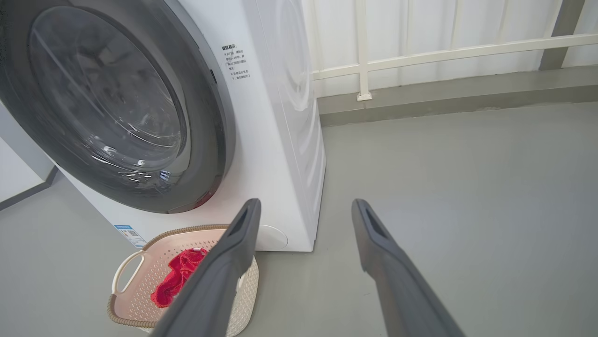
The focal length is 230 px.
Operator: depth check: point (384, 46) vs point (490, 231), which is farther
Robot: point (384, 46)
Operator: Work out whether point (290, 258) or point (379, 56) is the more distant one.
Robot: point (379, 56)
Operator: How far apart, point to point, are point (506, 187) and point (290, 258), in inches? Just the number.
Robot: 23.3
Operator: Q: distance between point (379, 56) and point (384, 46), in inches? Just the number.
Robot: 1.6
Operator: Would you say point (343, 232) is behind point (534, 22), depth-wise, from the camera's view?
Robot: no
Operator: How far away from the viewer does point (506, 187) sit, in inches? Just the number.
Robot: 23.1
